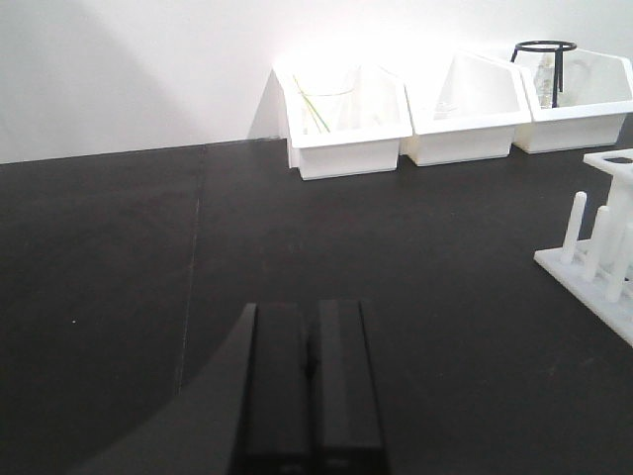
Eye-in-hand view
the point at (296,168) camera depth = 70.0cm
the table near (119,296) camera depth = 44.6cm
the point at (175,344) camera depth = 38.3cm
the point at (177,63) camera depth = 77.4cm
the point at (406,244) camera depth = 49.4cm
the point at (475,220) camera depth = 53.2cm
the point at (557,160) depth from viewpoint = 66.5cm
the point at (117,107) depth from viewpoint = 79.0cm
